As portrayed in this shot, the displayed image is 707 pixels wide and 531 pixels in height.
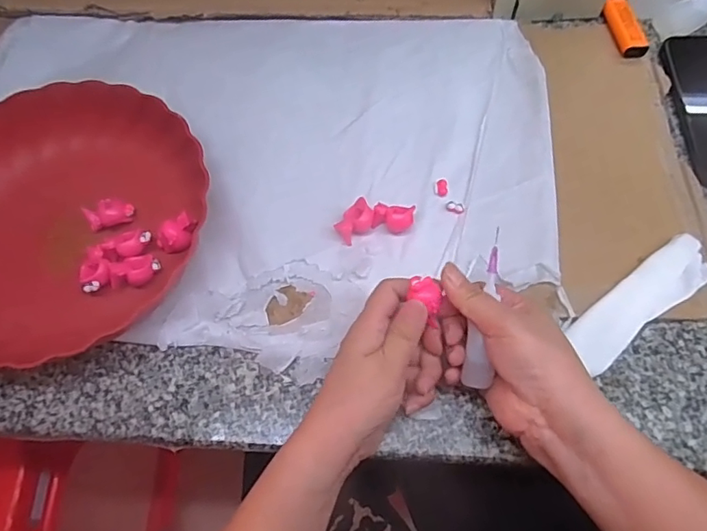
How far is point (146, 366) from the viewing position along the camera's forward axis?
1.293 feet

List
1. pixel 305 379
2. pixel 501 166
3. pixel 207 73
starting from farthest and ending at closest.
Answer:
pixel 207 73, pixel 501 166, pixel 305 379

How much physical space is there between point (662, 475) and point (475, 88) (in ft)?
1.114

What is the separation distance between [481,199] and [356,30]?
8.74 inches

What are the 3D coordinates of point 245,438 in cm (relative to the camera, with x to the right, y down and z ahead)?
(-7.7, 12.4, 37.1)

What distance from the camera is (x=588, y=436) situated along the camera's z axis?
0.296m

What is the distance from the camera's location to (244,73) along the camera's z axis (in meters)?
0.488

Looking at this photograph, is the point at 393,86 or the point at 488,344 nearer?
the point at 488,344

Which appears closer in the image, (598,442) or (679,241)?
(598,442)

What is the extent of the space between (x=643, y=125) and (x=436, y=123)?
0.608ft

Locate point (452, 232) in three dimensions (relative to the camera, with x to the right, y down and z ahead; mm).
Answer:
(80, -26, 419)

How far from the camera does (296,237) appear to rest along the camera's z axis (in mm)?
419

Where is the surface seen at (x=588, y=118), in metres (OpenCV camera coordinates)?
(0.207, -0.130, 0.457)

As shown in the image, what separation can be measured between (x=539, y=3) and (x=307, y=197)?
306mm

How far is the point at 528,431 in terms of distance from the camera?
0.310 m

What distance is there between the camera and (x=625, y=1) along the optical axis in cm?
51.7

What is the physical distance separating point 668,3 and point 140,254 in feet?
1.804

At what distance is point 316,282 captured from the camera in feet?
1.335

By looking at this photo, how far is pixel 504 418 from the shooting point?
1.060 feet

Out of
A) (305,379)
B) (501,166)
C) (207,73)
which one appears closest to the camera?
(305,379)

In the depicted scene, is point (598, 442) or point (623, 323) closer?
point (598, 442)

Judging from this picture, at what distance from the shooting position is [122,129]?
0.460 m

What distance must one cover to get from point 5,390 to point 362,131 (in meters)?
0.353
